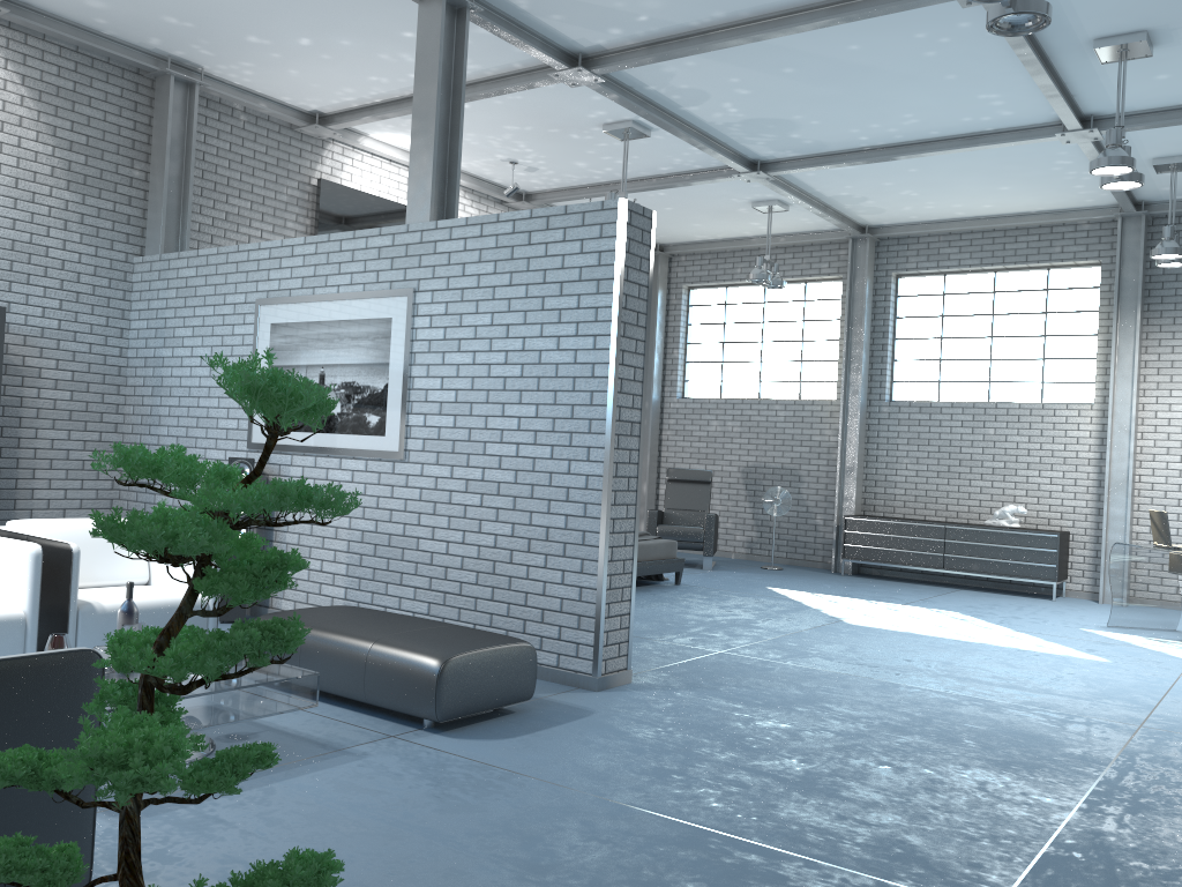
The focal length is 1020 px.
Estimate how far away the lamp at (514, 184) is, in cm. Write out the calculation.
Endpoints: (516, 160), (510, 199)
Actual size ≈ 38.0 cm
Size in pixels = sqrt((516 - 510)^2 + (199 - 160)^2) = 39 px
Depth = focal length * actual size / size in pixels = 1020 * 38.0 / 39 = 993.8 cm
